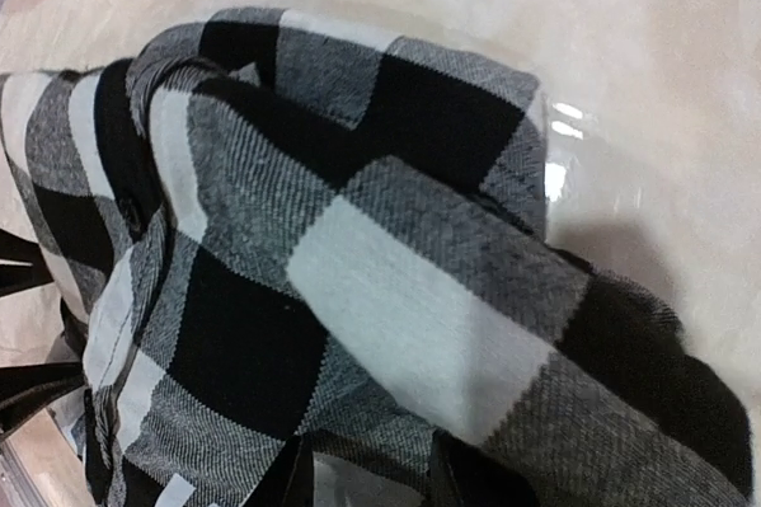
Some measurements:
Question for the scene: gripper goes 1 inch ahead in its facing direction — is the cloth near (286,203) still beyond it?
Nope
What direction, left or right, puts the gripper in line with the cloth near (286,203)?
left
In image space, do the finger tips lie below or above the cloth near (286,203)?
Below
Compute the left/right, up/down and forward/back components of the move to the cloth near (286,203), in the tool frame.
Left: 16 mm, up: 57 mm and forward: 14 mm
